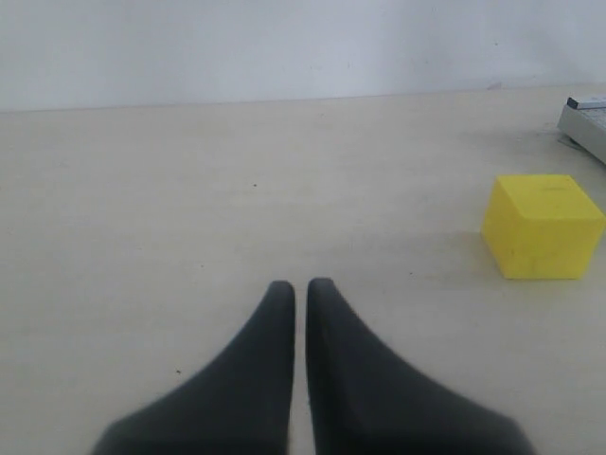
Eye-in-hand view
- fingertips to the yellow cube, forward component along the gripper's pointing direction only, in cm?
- 21.6 cm from the fingertips.
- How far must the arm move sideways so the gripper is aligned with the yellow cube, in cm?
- Looks like 17.6 cm right.
